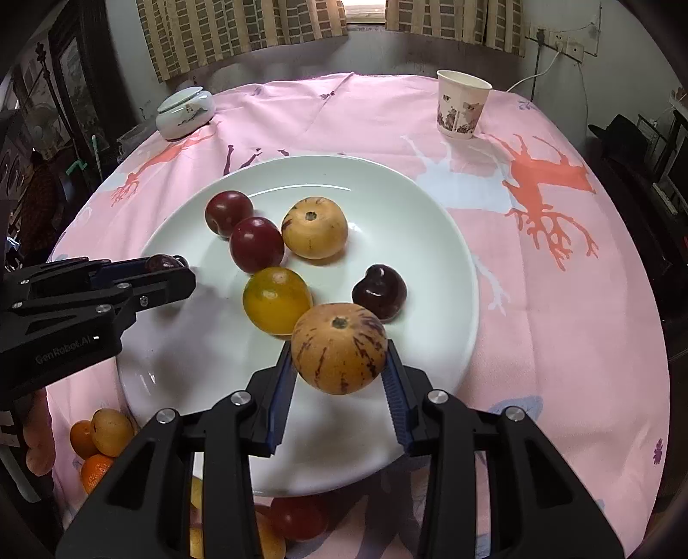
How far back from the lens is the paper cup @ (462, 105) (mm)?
About 240 mm.
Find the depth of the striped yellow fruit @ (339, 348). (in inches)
Its depth is about 4 in.
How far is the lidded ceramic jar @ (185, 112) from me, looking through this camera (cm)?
37 cm, roughly.
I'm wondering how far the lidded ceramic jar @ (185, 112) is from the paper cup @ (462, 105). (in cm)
About 48 cm apart.
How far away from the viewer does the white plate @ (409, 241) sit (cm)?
Looks like 18 cm.
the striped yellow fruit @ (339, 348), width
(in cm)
Best guess: 4 cm.
